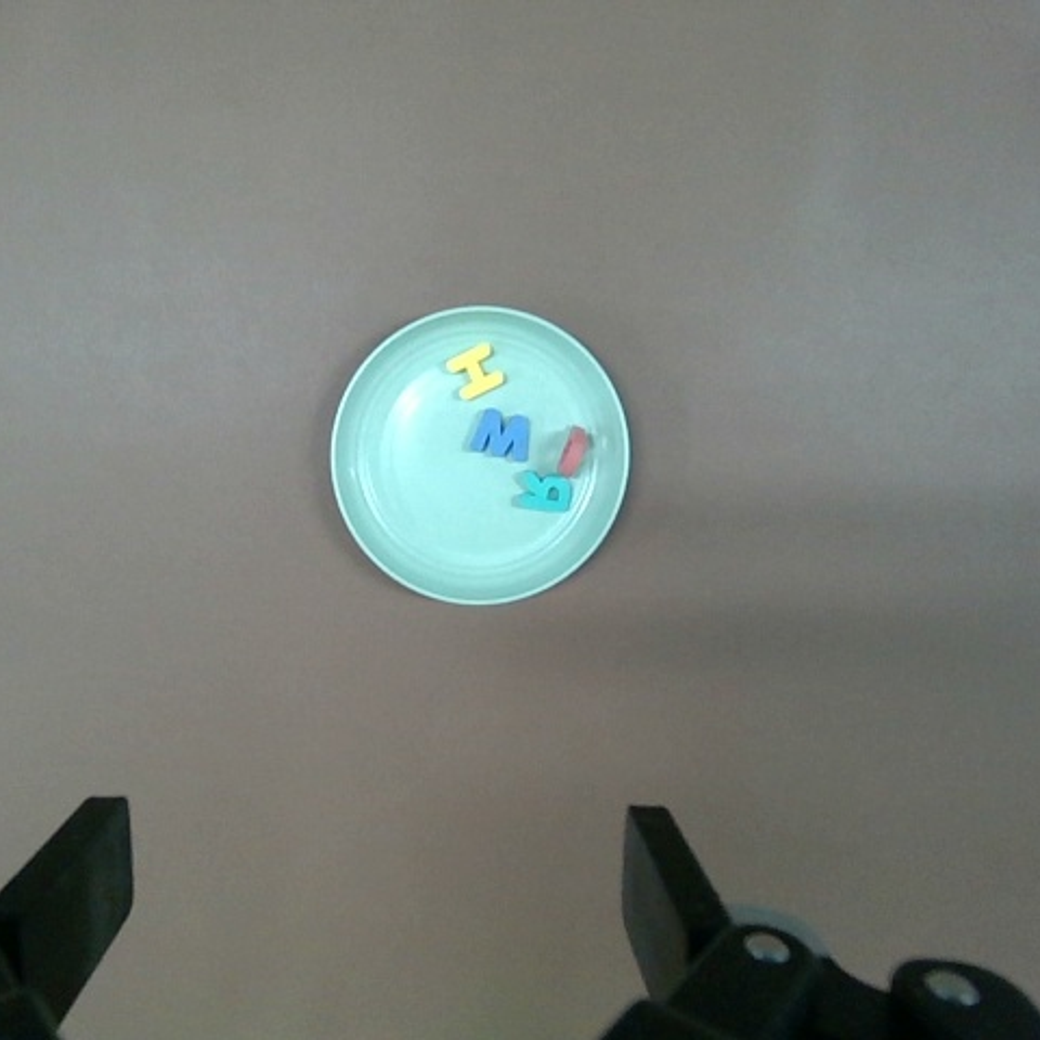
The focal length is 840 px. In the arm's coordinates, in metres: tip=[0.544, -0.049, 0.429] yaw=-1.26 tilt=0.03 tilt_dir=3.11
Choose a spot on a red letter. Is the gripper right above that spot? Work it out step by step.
Red letter: at (575, 449)
Spot straight below the gripper: (422, 550)
Error right in the picture ≈ 0.106 m
Error up in the picture ≈ 0.068 m
Picture right, in the arm's axes = (cos(yaw), sin(yaw)) = (cos(-1.26), sin(-1.26)) = (0.306, -0.952)
Picture up, in the arm's axes = (-sin(yaw), cos(yaw)) = (0.952, 0.306)
Move = error right × picture right + error up × picture up = 0.106 × (0.306, -0.952) + 0.068 × (0.952, 0.306) = (0.097, -0.080) m
New position = tip + move = (0.544, -0.049) + (0.097, -0.080) = (0.641, -0.129) m
Length of the move = √(0.097² + (-0.080)²) = 0.126 m
Lined up (within 0.02 m)? 0.126 ≥ 0.02, so no
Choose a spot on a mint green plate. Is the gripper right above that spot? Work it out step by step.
Mint green plate: at (404, 499)
Spot straight below the gripper: (422, 550)
Error right in the picture ≈ -0.013 m
Error up in the picture ≈ 0.036 m
Picture right, in the arm's axes = (cos(yaw), sin(yaw)) = (cos(-1.26), sin(-1.26)) = (0.306, -0.952)
Picture up, in the arm's axes = (-sin(yaw), cos(yaw)) = (0.952, 0.306)
Move = error right × picture right + error up × picture up = -0.013 × (0.306, -0.952) + 0.036 × (0.952, 0.306) = (0.030, 0.023) m
New position = tip + move = (0.544, -0.049) + (0.030, 0.023) = (0.574, -0.026) m
Length of the move = √(0.030² + 0.023²) = 0.038 m
Lined up (within 0.02 m)? 0.038 ≥ 0.02, so no
